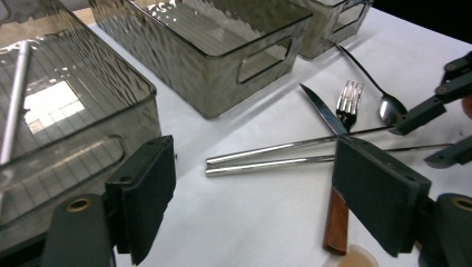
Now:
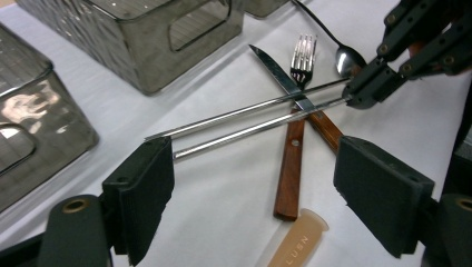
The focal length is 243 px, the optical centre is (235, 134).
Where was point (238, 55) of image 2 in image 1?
[288, 91]
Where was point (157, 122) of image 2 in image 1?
[216, 145]
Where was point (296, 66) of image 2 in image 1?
[341, 108]
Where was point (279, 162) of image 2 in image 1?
[327, 197]
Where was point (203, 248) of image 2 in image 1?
out of view
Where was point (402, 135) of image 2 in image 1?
[444, 186]
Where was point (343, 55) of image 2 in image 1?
[386, 102]
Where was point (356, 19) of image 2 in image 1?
[397, 70]
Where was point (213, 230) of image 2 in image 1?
[266, 254]
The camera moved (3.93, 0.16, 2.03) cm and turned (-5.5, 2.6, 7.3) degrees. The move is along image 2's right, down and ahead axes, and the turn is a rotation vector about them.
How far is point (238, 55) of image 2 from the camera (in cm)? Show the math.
In image 1: (288, 91)
Lens distortion: small
With the camera's turn undone = (288, 91) rotated by (5.5, -2.6, -7.3) degrees = (270, 61)
Parallax in x = 270 - 238 = 32 px
Pixels from centre = 270 - 235 = 35 px
Depth = (focal length * move right - pixels from centre * move ahead) / parallax = (243 * 3.93 - 35 * 2.03) / 32 = (954.99 - 71.05) / 32 = 883.94 / 32 = 27.6 cm
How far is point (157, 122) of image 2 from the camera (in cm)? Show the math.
In image 1: (216, 145)
Lens distortion: small
With the camera's turn undone = (216, 145) rotated by (5.5, -2.6, -7.3) degrees = (205, 125)
Parallax in x = 205 - 157 = 48 px
Pixels from centre = 205 - 235 = -30 px
Depth = (focal length * move right - pixels from centre * move ahead) / parallax = (243 * 3.93 - (-30) * 2.03) / 48 = (954.99 - (-60.9)) / 48 = 1015.89 / 48 = 21.2 cm
